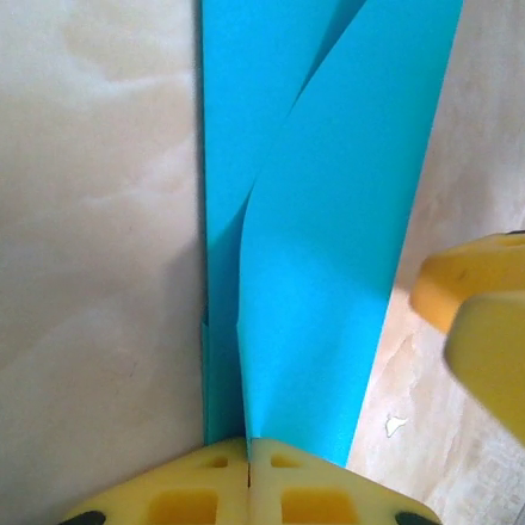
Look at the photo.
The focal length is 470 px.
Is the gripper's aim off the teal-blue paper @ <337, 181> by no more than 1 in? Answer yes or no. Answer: No.
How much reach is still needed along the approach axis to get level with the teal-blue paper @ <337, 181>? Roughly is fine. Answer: Something like 1 in.
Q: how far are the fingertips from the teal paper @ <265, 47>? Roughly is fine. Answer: Something like 3 in.
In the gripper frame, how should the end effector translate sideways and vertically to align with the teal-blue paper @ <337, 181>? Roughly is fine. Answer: It's 1 in to the right and 2 in up in the gripper's frame.
